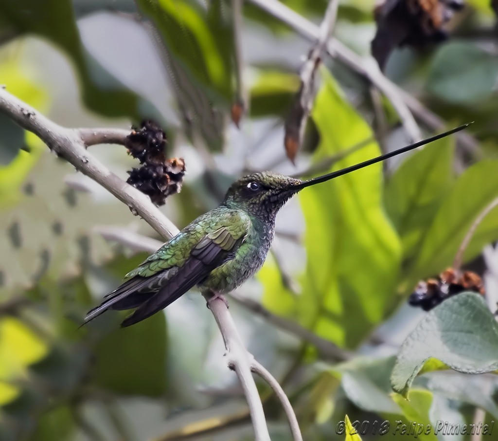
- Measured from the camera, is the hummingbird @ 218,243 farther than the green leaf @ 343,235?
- No.
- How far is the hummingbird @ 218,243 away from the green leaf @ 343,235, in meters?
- About 0.151 metres.
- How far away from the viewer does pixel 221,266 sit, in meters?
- About 0.397 metres.
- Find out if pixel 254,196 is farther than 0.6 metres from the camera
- No.
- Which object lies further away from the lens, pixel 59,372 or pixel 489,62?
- Pixel 489,62.
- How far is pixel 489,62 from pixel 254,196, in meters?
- About 0.295 metres.
